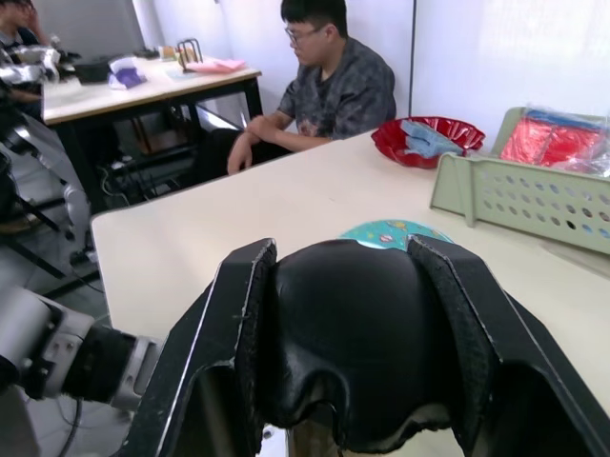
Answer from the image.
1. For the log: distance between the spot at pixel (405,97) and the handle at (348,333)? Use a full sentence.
The direct distance between the spot at pixel (405,97) and the handle at (348,333) works out to 121.5 cm.
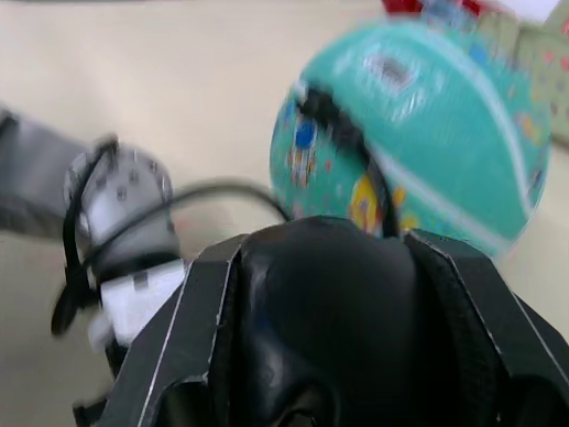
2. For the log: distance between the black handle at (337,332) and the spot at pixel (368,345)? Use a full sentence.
The direct distance between the black handle at (337,332) and the spot at pixel (368,345) works out to 0.5 cm.
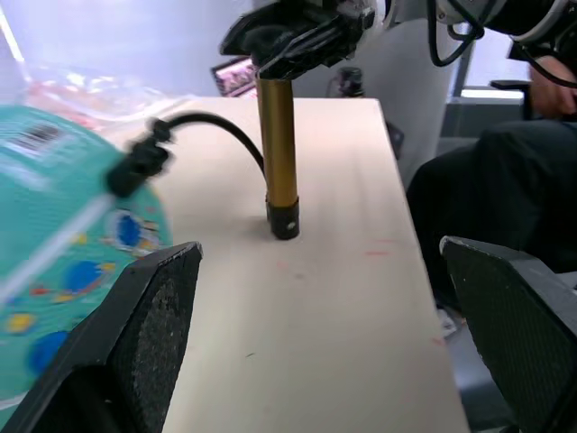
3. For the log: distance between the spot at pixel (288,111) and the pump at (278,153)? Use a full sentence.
The direct distance between the spot at pixel (288,111) and the pump at (278,153) works out to 3.6 cm.
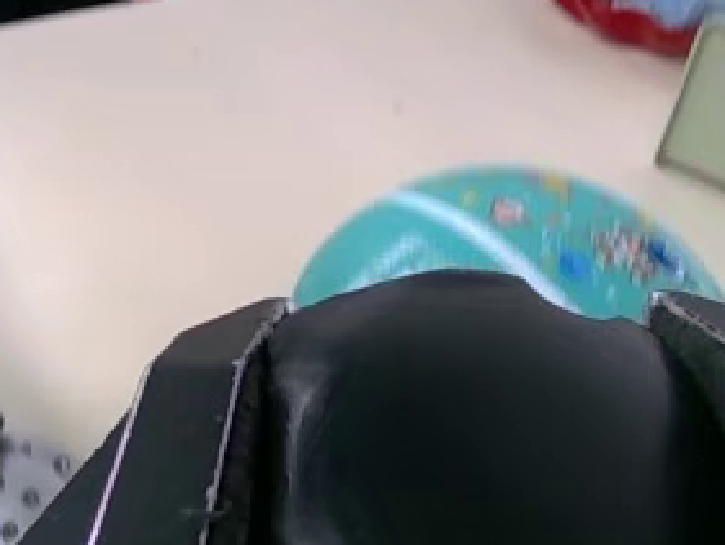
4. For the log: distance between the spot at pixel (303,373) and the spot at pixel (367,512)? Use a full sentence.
The direct distance between the spot at pixel (303,373) and the spot at pixel (367,512) works out to 1.3 cm.
